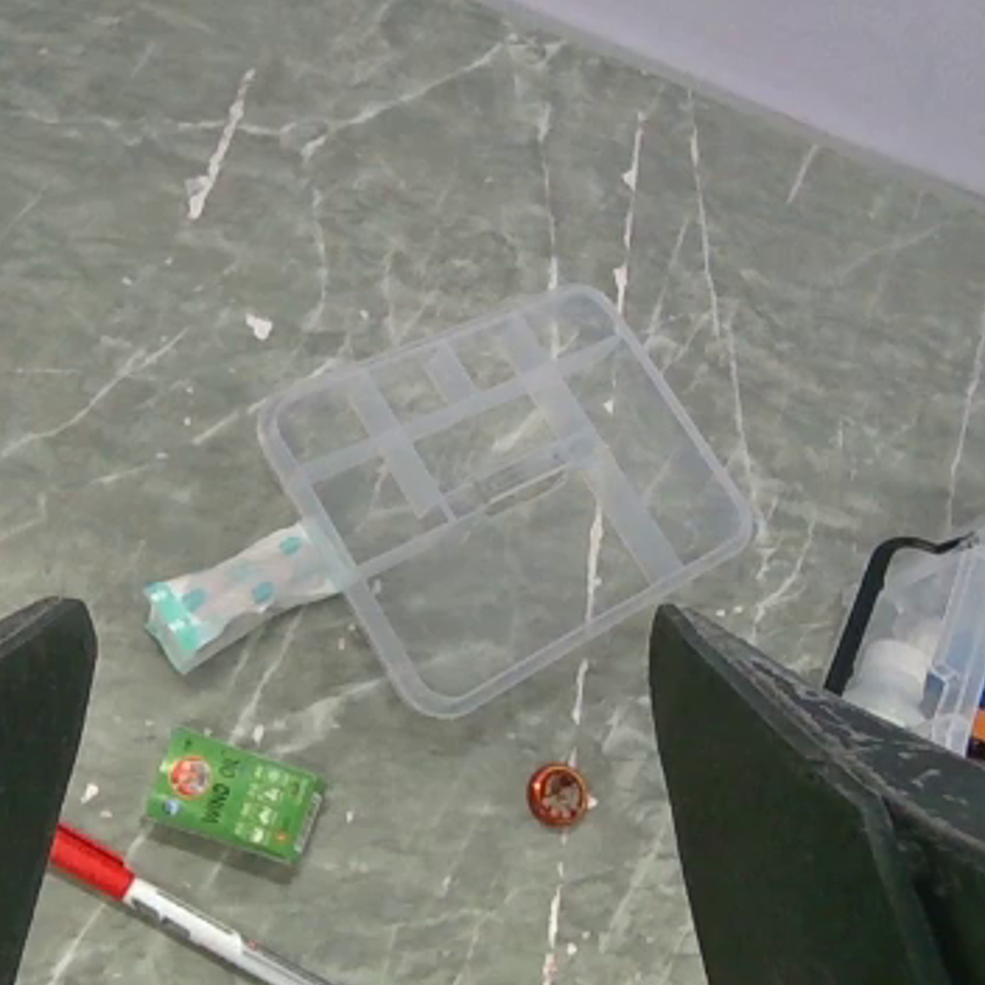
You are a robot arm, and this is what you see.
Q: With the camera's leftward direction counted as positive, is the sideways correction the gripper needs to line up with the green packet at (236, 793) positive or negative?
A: positive
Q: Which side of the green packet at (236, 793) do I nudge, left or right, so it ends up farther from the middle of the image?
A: right
